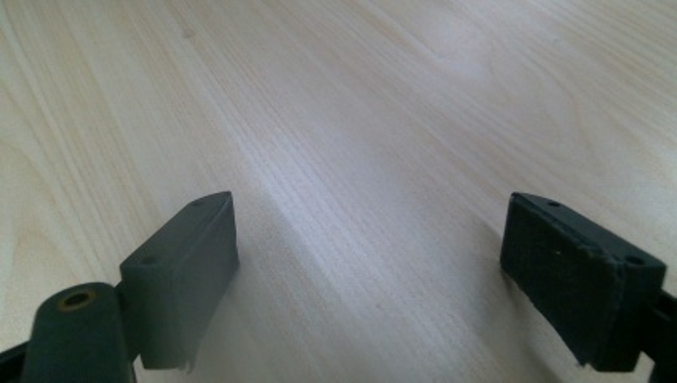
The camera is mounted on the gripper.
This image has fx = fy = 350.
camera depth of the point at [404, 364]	9.0 centimetres
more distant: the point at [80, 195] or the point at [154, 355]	The point at [80, 195]
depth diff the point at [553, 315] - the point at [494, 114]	-5.8 centimetres
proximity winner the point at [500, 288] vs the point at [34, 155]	The point at [500, 288]
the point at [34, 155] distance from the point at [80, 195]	2.8 centimetres
